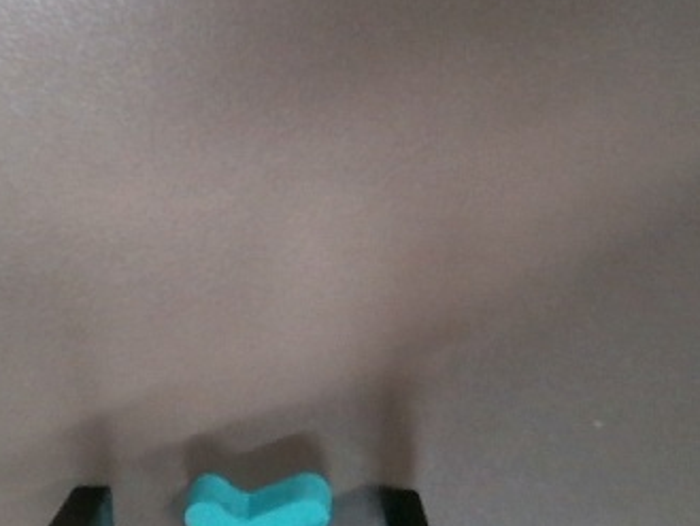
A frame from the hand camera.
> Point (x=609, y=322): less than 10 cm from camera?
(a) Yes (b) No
b
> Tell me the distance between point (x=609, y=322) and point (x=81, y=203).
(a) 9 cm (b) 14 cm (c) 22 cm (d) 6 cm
a
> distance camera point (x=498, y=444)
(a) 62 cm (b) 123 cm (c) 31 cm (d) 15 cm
d
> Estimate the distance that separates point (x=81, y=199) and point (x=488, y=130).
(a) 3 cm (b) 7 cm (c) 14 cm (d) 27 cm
b
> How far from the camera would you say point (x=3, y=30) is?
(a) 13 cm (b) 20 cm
a
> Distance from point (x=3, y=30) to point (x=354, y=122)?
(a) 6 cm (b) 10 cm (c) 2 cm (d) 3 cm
a
